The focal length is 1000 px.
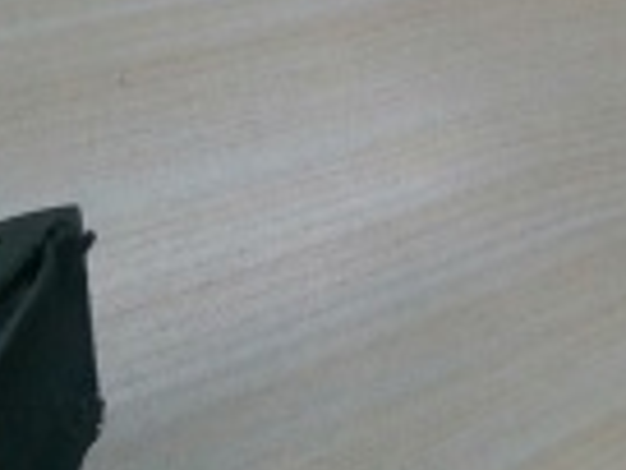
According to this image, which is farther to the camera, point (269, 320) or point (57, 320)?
point (269, 320)

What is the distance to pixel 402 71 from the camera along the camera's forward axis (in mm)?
174

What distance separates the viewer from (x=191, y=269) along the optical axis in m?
0.14

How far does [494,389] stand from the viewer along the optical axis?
152 mm

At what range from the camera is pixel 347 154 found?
0.531 ft

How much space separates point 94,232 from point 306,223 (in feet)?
0.10

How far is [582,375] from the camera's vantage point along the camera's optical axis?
159 mm

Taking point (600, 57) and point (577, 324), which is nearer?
point (577, 324)

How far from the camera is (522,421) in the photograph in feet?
0.50

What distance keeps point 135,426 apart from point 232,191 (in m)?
0.04

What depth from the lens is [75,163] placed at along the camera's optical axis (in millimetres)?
145

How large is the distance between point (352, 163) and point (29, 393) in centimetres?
8.6

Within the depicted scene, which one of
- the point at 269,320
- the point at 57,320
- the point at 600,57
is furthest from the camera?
the point at 600,57

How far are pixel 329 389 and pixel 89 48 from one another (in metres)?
0.06

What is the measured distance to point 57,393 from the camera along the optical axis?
9.1cm

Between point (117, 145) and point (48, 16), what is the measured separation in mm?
24

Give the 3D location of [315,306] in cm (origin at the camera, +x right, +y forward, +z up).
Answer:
(0.1, 14.8, -1.0)

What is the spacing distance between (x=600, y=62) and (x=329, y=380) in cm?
9.1

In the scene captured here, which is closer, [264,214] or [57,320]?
[57,320]

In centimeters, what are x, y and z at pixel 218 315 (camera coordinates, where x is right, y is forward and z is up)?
(-1.3, 14.2, -1.1)

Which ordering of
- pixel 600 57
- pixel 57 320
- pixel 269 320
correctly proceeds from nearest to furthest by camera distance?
pixel 57 320 < pixel 269 320 < pixel 600 57

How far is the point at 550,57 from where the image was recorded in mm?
188

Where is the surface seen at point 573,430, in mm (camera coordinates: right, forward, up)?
(41, 154, -30)
